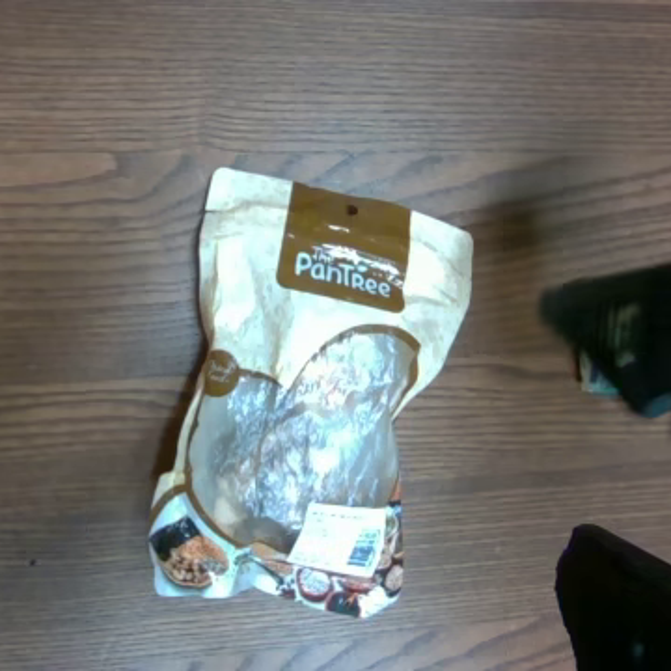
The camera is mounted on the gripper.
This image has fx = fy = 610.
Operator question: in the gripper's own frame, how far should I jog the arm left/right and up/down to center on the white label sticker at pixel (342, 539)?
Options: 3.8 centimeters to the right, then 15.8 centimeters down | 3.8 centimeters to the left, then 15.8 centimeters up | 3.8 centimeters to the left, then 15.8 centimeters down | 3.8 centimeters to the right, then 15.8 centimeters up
3.8 centimeters to the right, then 15.8 centimeters down

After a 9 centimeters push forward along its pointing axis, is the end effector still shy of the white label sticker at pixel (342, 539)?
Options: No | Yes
Yes

